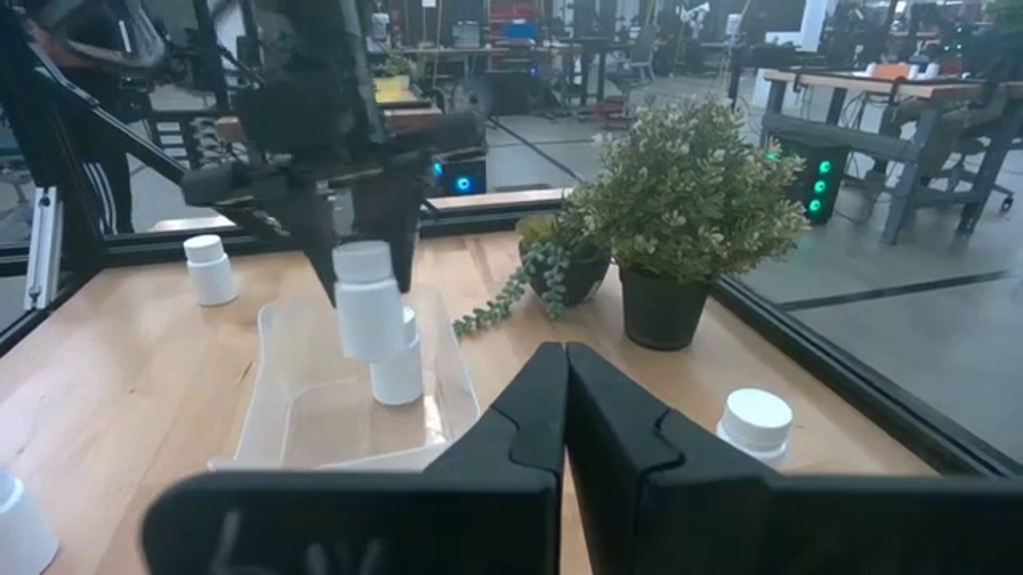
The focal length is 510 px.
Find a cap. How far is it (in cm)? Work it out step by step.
Location: (365, 261)
Edge pixels: (334, 265), (390, 259)
Size in the image = √((390 - 334)² + (265 - 259)²) = 56 px
Real size ≈ 3.3 cm
Distance from the camera = focal length · real size / size in the image = 510 · 3.3 / 56 = 30.1 cm
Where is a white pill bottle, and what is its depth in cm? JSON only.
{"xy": [366, 301], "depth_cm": 31.5}
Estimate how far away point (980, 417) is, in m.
1.682
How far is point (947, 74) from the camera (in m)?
2.721
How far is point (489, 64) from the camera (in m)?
4.124
